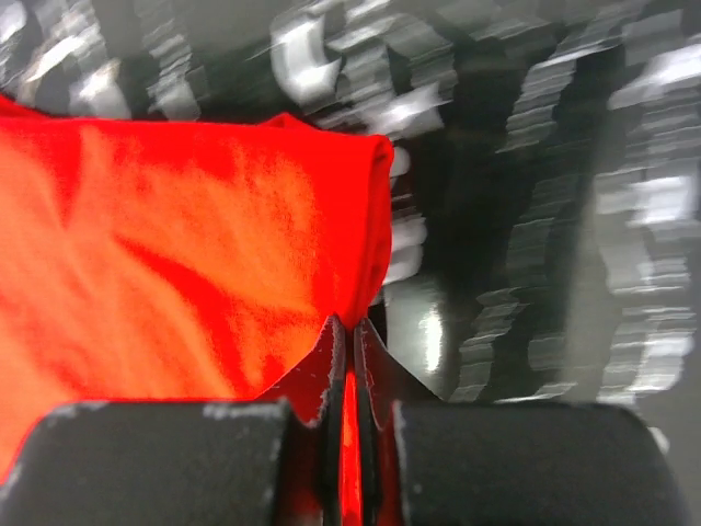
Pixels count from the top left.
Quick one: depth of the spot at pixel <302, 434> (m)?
0.043
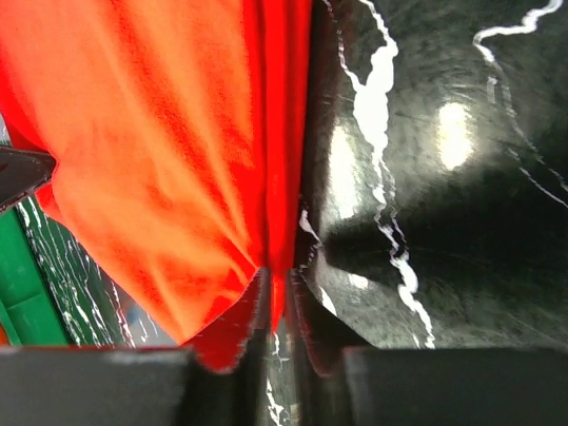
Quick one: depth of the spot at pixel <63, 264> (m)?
0.426
